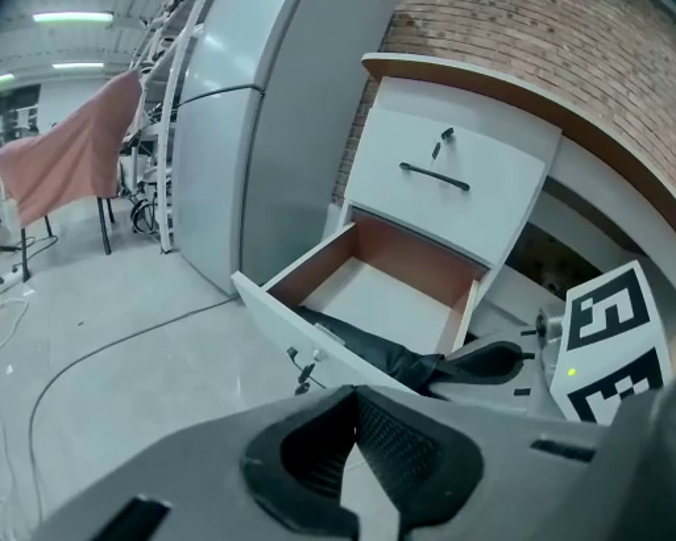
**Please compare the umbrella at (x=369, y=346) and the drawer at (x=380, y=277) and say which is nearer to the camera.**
the umbrella

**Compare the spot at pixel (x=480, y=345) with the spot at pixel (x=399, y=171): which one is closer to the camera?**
the spot at pixel (x=480, y=345)

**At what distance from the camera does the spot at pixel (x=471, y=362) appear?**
0.16m

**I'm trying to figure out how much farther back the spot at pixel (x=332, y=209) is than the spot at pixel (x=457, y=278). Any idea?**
0.67m

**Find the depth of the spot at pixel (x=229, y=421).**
0.06m

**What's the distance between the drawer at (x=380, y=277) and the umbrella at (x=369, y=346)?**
0.25m

